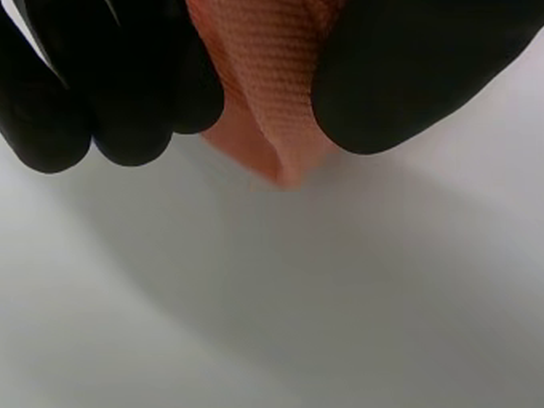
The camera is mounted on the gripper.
The distance between the lens and the surface at x=280, y=352 is eighteen centimetres.
The segment joining the surface at x=335, y=204 and the surface at x=280, y=352 has a length of four centimetres.
The surface at x=298, y=365 is at a depth of seventeen centimetres.
From where the picture was taken, the surface at x=28, y=245 is about twenty-one centimetres away.
The estimated depth of the surface at x=170, y=359 from the camera is eighteen centimetres.
